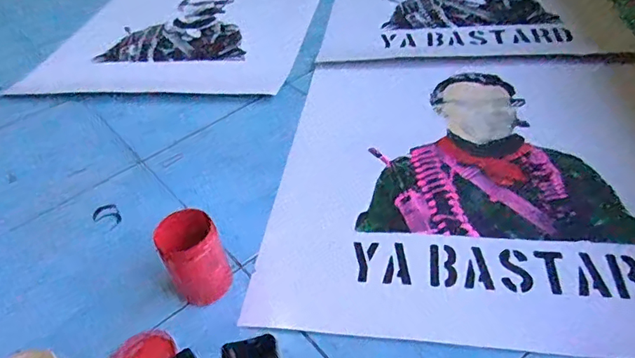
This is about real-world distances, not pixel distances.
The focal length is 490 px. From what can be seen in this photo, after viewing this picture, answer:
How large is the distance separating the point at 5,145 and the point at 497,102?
109.4cm

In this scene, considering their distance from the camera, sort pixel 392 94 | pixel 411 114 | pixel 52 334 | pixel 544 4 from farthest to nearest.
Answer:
pixel 544 4
pixel 392 94
pixel 411 114
pixel 52 334

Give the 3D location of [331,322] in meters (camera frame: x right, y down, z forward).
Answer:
(0.022, 0.215, 0.736)

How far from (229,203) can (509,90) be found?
2.196 ft

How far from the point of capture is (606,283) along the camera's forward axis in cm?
71.5

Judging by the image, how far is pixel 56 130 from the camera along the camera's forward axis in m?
1.118

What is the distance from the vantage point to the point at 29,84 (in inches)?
52.34

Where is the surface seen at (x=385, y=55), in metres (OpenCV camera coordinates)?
(0.178, -0.324, 1.290)

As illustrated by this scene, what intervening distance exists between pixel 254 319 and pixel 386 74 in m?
0.794

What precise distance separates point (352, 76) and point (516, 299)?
2.409ft

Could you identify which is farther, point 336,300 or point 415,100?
point 415,100

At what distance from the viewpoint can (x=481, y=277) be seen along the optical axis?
744 millimetres

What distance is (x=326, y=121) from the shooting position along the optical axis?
3.598 feet

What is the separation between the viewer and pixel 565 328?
2.246 feet

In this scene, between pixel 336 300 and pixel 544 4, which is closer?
pixel 336 300

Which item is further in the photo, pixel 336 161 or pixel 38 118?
pixel 38 118

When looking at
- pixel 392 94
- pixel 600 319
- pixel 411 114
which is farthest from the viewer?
pixel 392 94

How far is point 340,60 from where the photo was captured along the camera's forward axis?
1309mm

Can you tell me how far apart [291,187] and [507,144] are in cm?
42.0

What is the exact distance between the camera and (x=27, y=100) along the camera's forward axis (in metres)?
1.233

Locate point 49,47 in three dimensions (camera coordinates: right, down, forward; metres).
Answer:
(-0.784, -0.384, 1.432)

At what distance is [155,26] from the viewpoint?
1.521 m

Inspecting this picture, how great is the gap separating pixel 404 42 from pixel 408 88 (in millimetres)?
164
